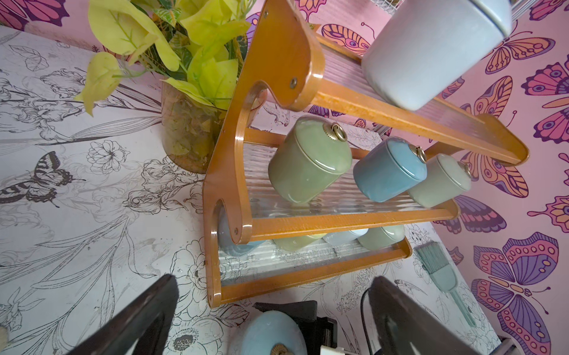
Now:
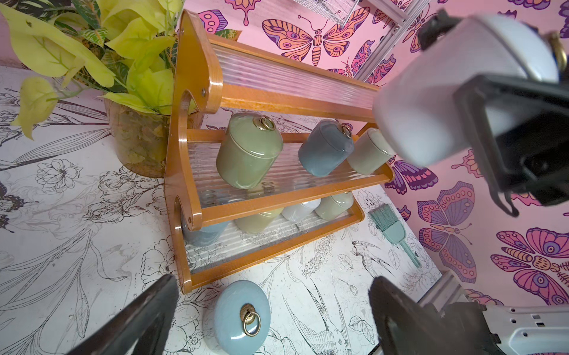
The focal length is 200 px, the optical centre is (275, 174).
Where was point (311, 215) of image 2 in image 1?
[352, 241]
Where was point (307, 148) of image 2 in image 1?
[367, 167]
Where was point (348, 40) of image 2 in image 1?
hidden
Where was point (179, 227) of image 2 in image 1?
[215, 232]
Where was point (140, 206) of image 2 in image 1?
[178, 200]
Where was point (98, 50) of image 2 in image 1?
[166, 33]
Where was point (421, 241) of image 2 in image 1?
[475, 294]
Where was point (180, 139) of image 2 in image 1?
[237, 137]
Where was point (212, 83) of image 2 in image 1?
[311, 74]
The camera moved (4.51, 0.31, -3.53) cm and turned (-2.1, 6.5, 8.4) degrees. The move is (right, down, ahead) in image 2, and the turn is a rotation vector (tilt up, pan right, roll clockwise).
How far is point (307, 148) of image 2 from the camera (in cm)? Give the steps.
In image 1: (367, 167)
Lens distortion: small
Corrected for the turn = (367, 167) rotated by (2.1, -6.5, -8.4) degrees = (339, 149)
Shift in x = 339 − 307 = 32 px
Pixels from centre = 339 − 275 = 64 px
Depth = (focal length × move right − pixels from centre × move ahead) ÷ shift = (200 × 4.51 − 64 × (-3.53)) ÷ 32 = (902 − (-225.92)) ÷ 32 = 1127.92 ÷ 32 = 35.2 cm
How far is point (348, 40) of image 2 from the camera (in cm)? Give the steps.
In image 1: hidden, so can't triangulate
Depth by eye ≈ 69.3 cm
